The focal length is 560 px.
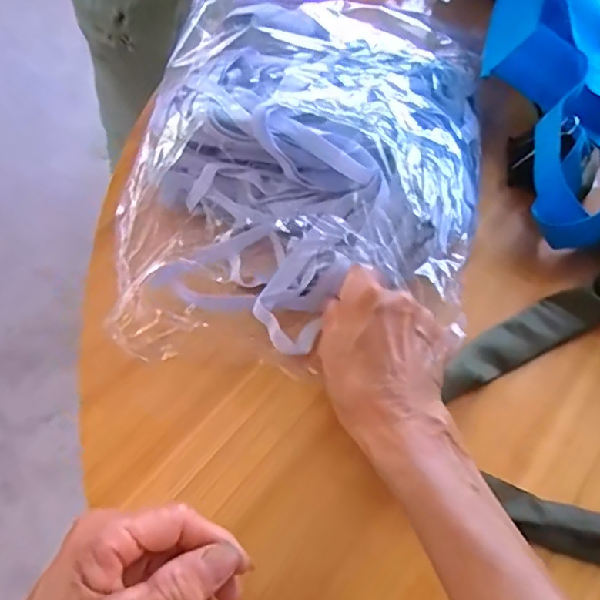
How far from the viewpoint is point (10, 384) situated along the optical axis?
116.4 cm

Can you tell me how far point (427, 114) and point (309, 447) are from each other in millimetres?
248

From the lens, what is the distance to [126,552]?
9.61 inches

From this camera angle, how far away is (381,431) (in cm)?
27.7

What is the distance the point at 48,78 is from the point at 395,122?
6.054 feet

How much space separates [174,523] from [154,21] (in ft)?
1.859

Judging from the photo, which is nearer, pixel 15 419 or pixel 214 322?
pixel 214 322

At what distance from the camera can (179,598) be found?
0.789 ft

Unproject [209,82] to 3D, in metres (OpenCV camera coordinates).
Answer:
(-0.064, -0.155, 0.397)

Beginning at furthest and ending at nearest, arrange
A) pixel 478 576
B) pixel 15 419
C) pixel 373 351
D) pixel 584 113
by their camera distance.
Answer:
pixel 15 419
pixel 584 113
pixel 373 351
pixel 478 576

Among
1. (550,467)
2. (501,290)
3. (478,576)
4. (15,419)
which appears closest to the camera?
(478,576)

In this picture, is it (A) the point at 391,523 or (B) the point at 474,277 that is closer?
(A) the point at 391,523

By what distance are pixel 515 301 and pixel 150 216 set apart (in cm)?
26.4

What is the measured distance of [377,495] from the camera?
32.8 cm

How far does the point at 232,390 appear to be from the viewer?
0.363 metres

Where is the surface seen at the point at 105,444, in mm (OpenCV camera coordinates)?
(-118, 87, 343)

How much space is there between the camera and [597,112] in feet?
1.571

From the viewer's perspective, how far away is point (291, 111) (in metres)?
0.371

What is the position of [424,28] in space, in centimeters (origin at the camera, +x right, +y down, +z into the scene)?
(10.9, -23.8, 48.3)

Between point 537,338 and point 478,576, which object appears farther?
point 537,338

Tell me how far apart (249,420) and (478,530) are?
15.6 cm

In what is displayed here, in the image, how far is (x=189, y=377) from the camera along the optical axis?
36.7cm

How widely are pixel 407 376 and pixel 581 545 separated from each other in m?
0.140
